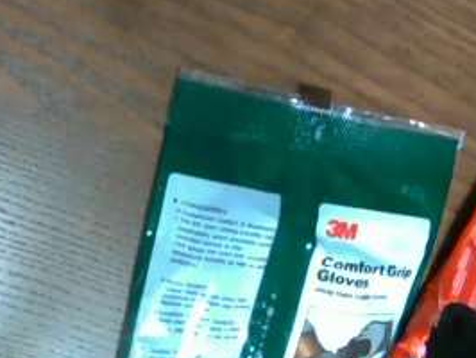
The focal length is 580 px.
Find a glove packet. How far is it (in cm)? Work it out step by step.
Location: (297, 290)
Edge pixels: (137, 259), (406, 317)
Size in pixels = sqrt((406 - 137)**2 + (317 - 259)**2) = 275 px
Real size ~ 13.1 cm
Distance from the camera = focal length * real size / size in pixels = 580 * 13.1 / 275 = 27.6 cm
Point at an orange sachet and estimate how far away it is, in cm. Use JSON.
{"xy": [467, 262], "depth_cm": 27.3}
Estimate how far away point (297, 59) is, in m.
0.26
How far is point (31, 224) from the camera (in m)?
0.25
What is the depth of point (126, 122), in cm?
25.0
